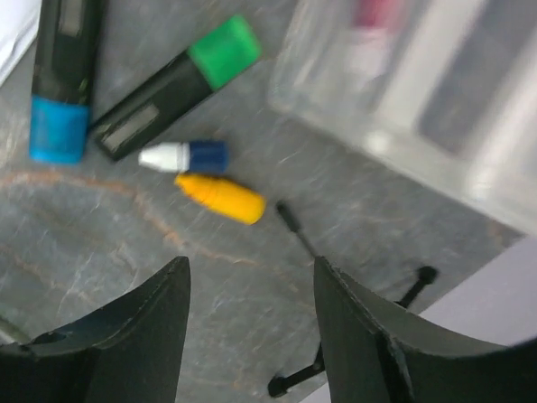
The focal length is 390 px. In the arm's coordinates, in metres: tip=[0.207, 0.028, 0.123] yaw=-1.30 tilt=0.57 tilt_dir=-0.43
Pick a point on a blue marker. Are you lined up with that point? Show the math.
Blue marker: pixel (70, 17)
Spot straight below the gripper: (187, 173)
Error right in the image ≈ -0.049 m
Error up in the image ≈ 0.085 m
Image right, in the arm's axes = (cos(yaw), sin(yaw)) = (cos(-1.30), sin(-1.30)) = (0.267, -0.964)
Image up, in the arm's axes = (-sin(yaw), cos(yaw)) = (0.964, 0.267)
Move = error right · image right + error up · image up = -0.049 · (0.267, -0.964) + 0.085 · (0.964, 0.267) = (0.069, 0.070) m
Goal = tip + move = (0.207, 0.028) + (0.069, 0.070) = (0.276, 0.098) m
Distance to move = √(0.069² + 0.070²) = 0.098 m
Lined up (within 0.02 m)? 0.098 ≥ 0.02, so no
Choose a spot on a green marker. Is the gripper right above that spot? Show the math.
Green marker: pixel (222, 54)
Spot straight below the gripper: (187, 173)
Error right in the image ≈ 0.025 m
Error up in the image ≈ 0.067 m
Image right, in the arm's axes = (cos(yaw), sin(yaw)) = (cos(-1.30), sin(-1.30)) = (0.267, -0.964)
Image up, in the arm's axes = (-sin(yaw), cos(yaw)) = (0.964, 0.267)
Move = error right · image right + error up · image up = 0.025 · (0.267, -0.964) + 0.067 · (0.964, 0.267) = (0.071, -0.006) m
Goal = tip + move = (0.207, 0.028) + (0.071, -0.006) = (0.278, 0.022) m
Distance to move = √(0.071² + (-0.006)²) = 0.071 m
Lined up (within 0.02 m)? 0.071 ≥ 0.02, so no
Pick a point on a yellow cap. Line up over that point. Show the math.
Yellow cap: pixel (217, 193)
Spot straight below the gripper: (187, 173)
Error right in the image ≈ 0.018 m
Error up in the image ≈ -0.015 m
Image right, in the arm's axes = (cos(yaw), sin(yaw)) = (cos(-1.30), sin(-1.30)) = (0.267, -0.964)
Image up, in the arm's axes = (-sin(yaw), cos(yaw)) = (0.964, 0.267)
Move = error right · image right + error up · image up = 0.018 · (0.267, -0.964) + (-0.015) · (0.964, 0.267) = (-0.010, -0.021) m
Goal = tip + move = (0.207, 0.028) + (-0.010, -0.021) = (0.197, 0.007) m
Distance to move = √((-0.010)² + (-0.021)²) = 0.023 m
Lined up to begin with (within 0.02 m)? 0.023 ≥ 0.02, so no
